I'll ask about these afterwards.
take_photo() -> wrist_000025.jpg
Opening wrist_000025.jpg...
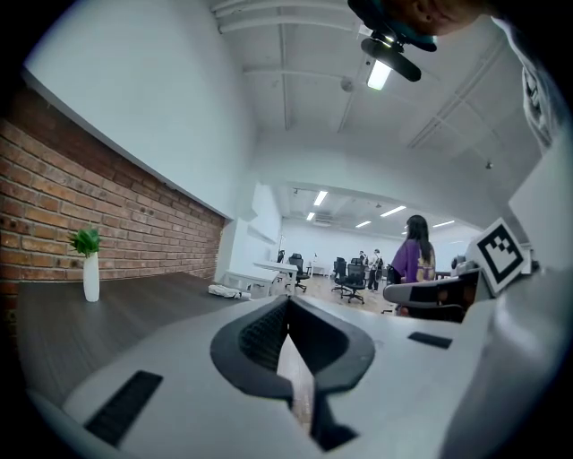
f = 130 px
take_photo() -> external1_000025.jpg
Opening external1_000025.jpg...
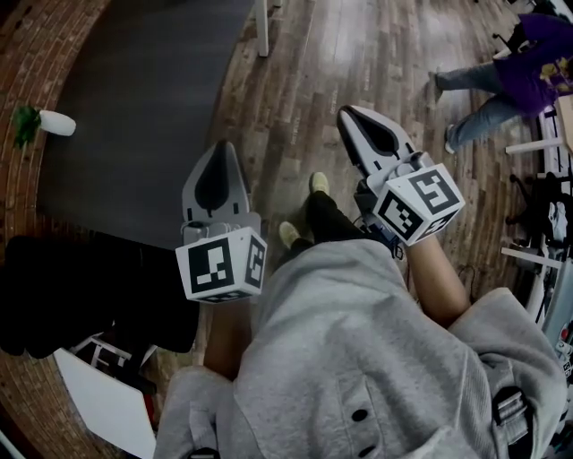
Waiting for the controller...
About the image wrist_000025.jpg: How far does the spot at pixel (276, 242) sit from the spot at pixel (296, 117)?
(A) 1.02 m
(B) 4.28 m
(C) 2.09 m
B
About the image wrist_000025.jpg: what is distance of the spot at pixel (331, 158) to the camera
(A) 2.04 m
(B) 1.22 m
A
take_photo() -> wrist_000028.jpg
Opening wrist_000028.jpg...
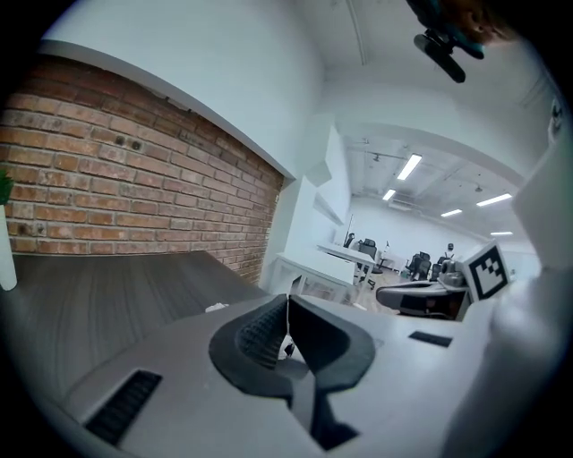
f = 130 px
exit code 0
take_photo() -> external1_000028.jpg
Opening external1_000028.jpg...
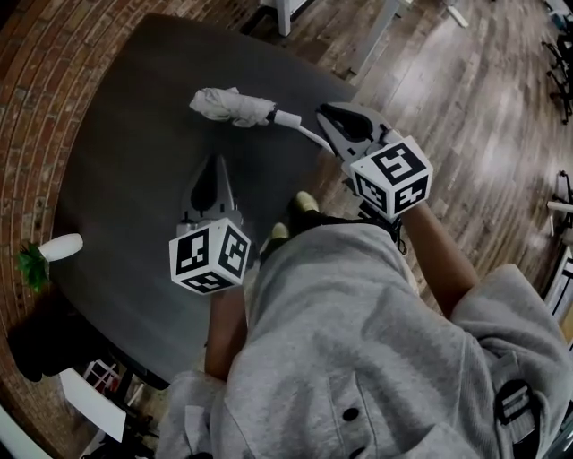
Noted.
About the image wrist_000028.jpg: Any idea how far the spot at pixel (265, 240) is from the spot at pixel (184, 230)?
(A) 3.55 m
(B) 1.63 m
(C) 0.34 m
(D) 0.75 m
D
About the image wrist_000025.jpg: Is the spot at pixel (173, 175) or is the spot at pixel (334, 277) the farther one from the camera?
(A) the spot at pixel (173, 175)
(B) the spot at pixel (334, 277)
B
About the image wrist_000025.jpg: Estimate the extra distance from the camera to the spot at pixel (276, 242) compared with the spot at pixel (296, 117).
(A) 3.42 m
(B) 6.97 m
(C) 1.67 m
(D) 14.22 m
A
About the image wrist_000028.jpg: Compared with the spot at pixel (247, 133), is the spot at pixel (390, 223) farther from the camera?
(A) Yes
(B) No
A
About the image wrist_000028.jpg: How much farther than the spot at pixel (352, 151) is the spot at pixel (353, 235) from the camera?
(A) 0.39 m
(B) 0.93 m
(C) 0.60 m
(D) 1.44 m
B
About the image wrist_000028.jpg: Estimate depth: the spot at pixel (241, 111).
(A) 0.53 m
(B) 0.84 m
A
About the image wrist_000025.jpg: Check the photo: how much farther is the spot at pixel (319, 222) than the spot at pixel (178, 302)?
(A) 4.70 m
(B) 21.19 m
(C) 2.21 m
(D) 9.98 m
A
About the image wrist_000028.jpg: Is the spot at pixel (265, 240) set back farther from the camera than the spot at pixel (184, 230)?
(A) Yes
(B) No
A
